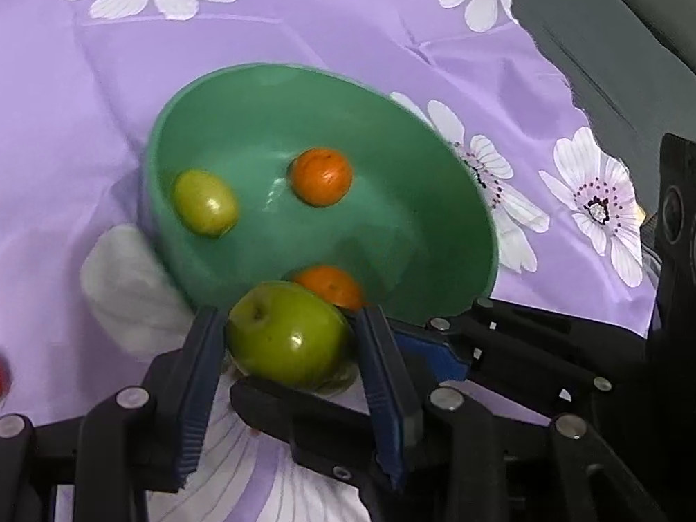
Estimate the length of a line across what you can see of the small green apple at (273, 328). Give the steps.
Physical span ≈ 3.5 cm
Opposite edges: (229, 315), (347, 351)
Span in the image = √((347 − 229)² + (351 − 315)²) = 123 px
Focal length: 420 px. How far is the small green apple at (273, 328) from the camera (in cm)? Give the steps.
Depth = focal length × physical span / span in the image = 420 × 3.5 / 123 = 12.0 cm
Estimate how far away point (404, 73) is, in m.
0.55
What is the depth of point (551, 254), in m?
0.41
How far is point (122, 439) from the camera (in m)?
0.06
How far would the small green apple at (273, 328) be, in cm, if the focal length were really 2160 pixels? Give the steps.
Depth = focal length × physical span / span in the image = 2160 × 3.5 / 123 = 61.5 cm
